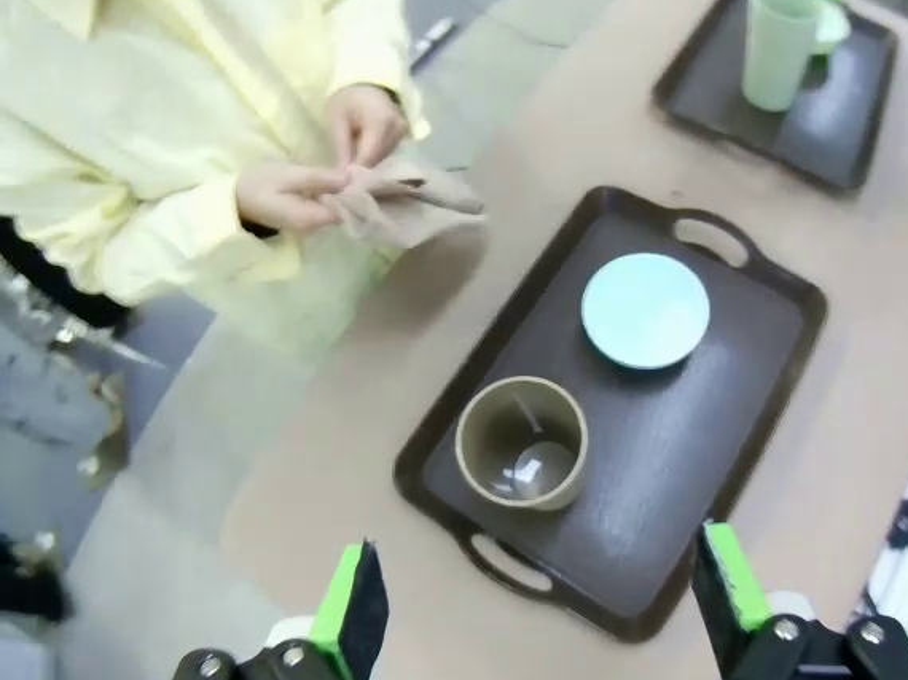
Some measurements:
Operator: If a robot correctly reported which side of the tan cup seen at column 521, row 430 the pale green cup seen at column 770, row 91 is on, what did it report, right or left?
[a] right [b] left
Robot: a
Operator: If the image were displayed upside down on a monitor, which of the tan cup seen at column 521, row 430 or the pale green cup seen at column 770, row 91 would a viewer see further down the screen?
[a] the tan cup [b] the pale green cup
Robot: b
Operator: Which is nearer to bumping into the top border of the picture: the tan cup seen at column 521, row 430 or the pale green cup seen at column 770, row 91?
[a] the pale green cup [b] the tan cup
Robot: a
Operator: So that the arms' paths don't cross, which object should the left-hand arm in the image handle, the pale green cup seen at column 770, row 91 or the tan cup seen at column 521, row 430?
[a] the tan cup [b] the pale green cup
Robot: a
